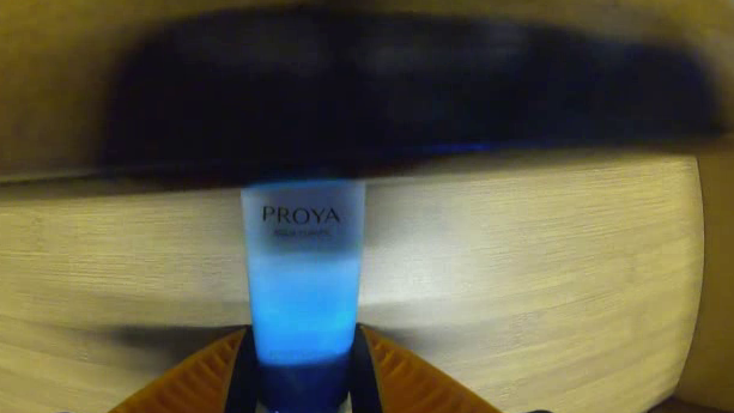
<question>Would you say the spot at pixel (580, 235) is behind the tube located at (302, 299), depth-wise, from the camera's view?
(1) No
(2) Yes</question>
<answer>2</answer>
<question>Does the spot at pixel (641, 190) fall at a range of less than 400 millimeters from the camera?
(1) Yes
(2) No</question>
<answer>1</answer>
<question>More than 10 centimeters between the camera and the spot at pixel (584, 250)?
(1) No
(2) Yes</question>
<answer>2</answer>
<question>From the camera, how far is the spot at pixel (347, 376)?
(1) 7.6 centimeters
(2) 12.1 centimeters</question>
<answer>2</answer>
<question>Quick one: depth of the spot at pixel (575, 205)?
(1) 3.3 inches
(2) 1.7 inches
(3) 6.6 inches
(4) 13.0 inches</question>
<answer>3</answer>
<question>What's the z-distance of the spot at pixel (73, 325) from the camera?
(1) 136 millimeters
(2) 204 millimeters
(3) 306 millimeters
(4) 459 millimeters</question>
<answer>1</answer>
